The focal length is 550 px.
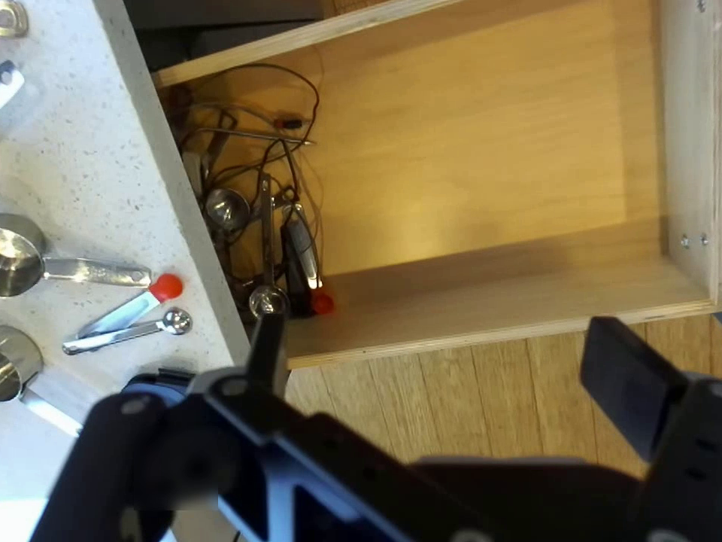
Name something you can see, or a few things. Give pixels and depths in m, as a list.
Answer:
- open drawer [484, 151]: 0.473 m

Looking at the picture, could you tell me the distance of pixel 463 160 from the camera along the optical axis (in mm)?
478

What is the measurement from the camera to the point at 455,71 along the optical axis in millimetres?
452

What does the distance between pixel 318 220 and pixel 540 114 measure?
0.211m

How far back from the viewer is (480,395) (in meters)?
1.460

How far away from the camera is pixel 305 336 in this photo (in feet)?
1.703

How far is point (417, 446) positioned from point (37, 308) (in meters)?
1.298

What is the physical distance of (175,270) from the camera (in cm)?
38.7

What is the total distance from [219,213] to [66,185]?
0.157 m

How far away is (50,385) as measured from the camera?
0.435 m

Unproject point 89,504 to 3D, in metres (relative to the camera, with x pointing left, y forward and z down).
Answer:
(0.041, 0.080, 0.035)

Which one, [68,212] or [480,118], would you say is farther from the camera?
[480,118]

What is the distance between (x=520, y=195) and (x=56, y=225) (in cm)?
37.1

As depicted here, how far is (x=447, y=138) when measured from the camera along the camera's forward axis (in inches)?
18.62

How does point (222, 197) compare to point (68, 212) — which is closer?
point (68, 212)

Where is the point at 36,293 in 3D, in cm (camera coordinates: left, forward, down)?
(25.2, 41.5, 1.8)

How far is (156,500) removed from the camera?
98mm

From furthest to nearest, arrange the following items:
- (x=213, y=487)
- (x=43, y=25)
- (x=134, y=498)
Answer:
(x=43, y=25), (x=213, y=487), (x=134, y=498)
